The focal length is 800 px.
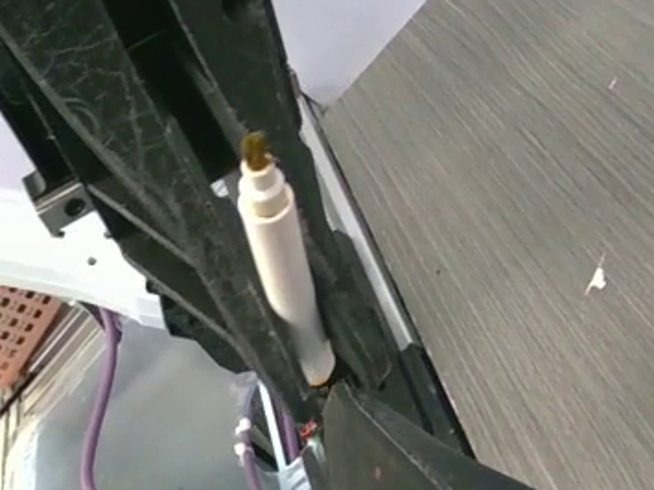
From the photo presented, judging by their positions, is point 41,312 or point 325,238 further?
point 41,312

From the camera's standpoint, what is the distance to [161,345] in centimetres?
74.3

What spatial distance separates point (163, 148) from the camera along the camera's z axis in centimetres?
15.6

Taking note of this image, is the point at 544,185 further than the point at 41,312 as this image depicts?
No

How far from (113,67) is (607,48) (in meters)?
0.408

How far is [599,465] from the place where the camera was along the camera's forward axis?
38.1 centimetres

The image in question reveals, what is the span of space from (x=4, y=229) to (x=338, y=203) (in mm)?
275

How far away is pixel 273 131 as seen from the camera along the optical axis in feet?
0.533

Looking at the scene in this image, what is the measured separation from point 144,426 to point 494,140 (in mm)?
384

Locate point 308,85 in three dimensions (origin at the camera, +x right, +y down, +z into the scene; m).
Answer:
(-0.021, -0.147, 0.762)

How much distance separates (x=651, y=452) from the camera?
367mm

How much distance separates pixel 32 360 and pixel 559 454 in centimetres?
75.7

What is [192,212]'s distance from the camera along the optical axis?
0.157 metres

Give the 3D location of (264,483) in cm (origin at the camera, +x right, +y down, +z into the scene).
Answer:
(-4.3, 16.1, 53.1)

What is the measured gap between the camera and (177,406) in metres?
0.671

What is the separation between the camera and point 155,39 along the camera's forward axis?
6.24 inches

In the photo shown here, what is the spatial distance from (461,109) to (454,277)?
131mm

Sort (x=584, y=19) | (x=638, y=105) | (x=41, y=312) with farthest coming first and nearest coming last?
1. (x=41, y=312)
2. (x=584, y=19)
3. (x=638, y=105)

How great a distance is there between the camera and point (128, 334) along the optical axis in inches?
31.66

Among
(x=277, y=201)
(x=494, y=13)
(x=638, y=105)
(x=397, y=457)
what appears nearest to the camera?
(x=397, y=457)

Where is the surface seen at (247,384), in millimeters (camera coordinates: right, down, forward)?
(-61, 106, 602)

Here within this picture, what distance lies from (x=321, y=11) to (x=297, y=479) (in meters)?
0.407

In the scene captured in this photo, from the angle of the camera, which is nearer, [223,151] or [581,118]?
[223,151]
